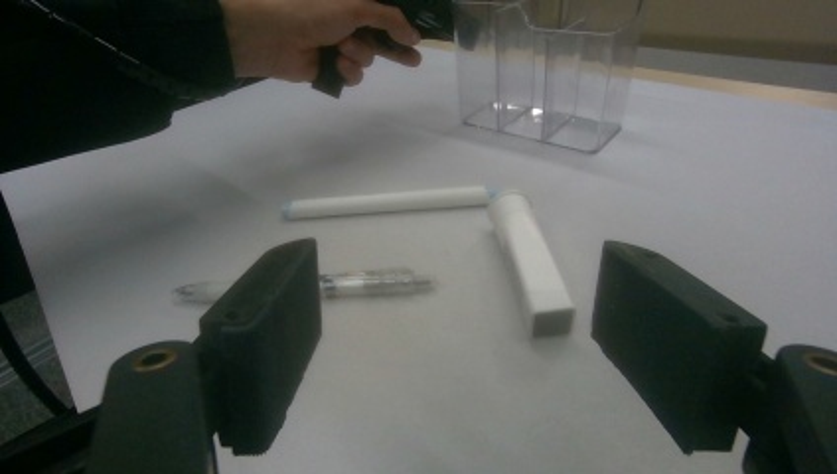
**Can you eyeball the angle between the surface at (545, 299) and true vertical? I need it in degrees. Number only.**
85

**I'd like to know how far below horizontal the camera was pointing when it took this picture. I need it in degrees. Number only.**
38

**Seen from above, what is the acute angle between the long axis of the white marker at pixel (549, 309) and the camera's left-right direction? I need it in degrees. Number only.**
85

